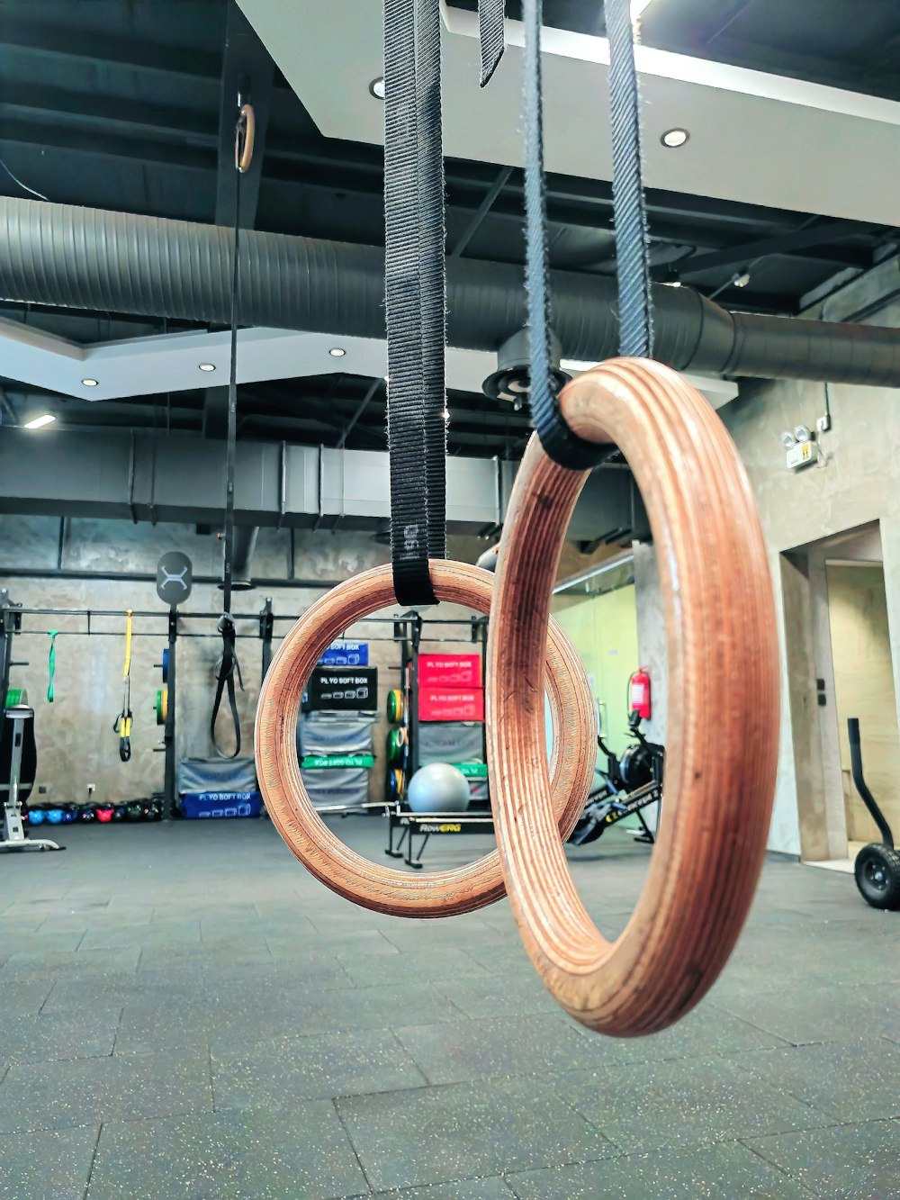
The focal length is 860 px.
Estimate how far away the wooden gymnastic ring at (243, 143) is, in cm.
263.4
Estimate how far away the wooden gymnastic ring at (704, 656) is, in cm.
34.4
